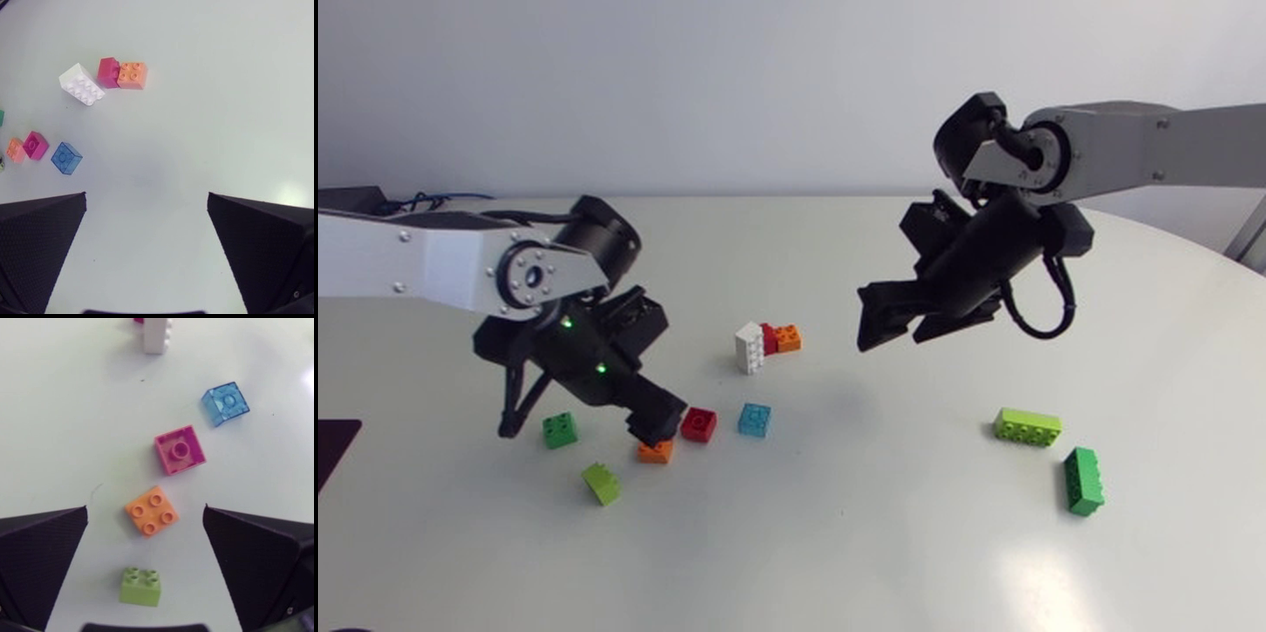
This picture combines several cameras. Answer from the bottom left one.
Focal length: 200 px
- Judging by the image, how wide do you think the orange small brick at (152, 510) is?
Options: 3.4cm | 2.1cm
- 3.4cm
- How far into the scene is the red small brick at (180, 450), counting from the camera?
Options: 15.3cm | 33.6cm | 73.6cm
- 15.3cm
